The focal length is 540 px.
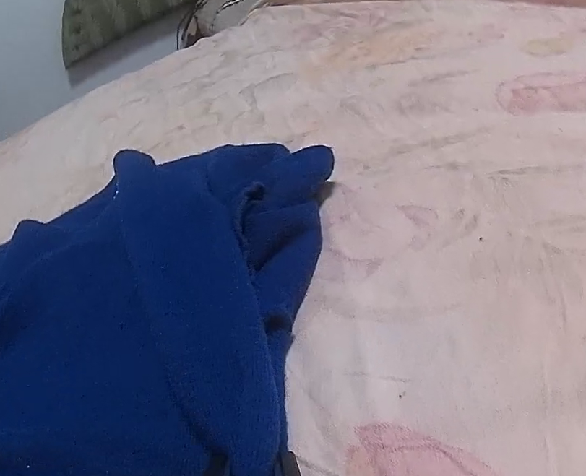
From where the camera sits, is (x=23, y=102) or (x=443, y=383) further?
(x=23, y=102)

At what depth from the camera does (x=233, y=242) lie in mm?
219

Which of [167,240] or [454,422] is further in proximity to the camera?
[167,240]

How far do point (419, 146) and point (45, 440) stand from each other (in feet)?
0.743

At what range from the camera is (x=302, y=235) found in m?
0.239

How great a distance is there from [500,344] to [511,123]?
0.149m

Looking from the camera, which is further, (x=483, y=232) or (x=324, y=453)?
(x=483, y=232)

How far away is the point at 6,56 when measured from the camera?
135.4cm

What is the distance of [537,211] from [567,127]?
0.073 metres

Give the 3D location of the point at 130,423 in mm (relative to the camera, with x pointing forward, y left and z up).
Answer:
(163, 53, -60)

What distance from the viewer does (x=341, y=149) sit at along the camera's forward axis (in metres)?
0.310

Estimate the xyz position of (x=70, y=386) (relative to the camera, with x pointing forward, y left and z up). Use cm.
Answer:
(19.2, 8.7, -5.6)

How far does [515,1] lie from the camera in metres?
0.414

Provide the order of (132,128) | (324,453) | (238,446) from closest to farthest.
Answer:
(238,446), (324,453), (132,128)

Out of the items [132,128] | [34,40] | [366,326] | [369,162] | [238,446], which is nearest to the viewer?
[238,446]

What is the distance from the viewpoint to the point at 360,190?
26.7 centimetres

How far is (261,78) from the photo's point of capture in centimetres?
46.7

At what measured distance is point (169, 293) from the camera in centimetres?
19.5

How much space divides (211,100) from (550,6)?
12.06 inches

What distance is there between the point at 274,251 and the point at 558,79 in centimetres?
20.5

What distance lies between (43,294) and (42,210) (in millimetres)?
199

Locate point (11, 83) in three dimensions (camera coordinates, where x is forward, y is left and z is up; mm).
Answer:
(1396, 811, 493)

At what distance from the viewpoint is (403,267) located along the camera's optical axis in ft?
0.695
